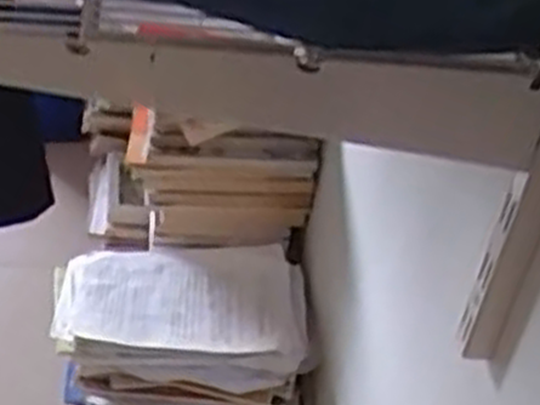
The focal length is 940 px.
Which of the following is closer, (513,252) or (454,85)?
(454,85)

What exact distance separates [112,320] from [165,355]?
9.8 centimetres

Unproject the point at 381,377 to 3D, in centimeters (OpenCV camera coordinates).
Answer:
(12.6, 19.7, 106.3)

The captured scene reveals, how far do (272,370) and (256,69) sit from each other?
719 millimetres

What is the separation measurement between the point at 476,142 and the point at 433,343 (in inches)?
17.87

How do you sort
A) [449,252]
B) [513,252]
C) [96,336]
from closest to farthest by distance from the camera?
[513,252]
[449,252]
[96,336]

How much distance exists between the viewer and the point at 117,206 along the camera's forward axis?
1.60 meters

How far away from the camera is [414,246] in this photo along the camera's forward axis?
104.5 centimetres

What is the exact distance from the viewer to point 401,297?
1.04 m

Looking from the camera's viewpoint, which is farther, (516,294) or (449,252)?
(449,252)

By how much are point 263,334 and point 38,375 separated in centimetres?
34.7

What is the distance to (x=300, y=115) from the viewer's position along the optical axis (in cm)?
57.7

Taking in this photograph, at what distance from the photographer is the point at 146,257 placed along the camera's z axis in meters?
1.38

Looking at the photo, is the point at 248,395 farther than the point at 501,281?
Yes

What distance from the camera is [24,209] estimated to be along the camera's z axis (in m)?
1.04

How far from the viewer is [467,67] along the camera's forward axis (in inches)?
22.18

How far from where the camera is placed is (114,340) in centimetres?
118.5

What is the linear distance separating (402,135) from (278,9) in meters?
0.11

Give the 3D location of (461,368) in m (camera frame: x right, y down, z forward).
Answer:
(0.189, 0.164, 0.941)

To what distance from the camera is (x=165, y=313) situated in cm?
126.6

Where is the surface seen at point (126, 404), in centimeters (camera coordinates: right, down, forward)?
(-19.2, 27.1, 124.3)

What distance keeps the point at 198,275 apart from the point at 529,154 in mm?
810

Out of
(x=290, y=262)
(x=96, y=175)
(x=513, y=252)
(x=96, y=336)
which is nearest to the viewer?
(x=513, y=252)
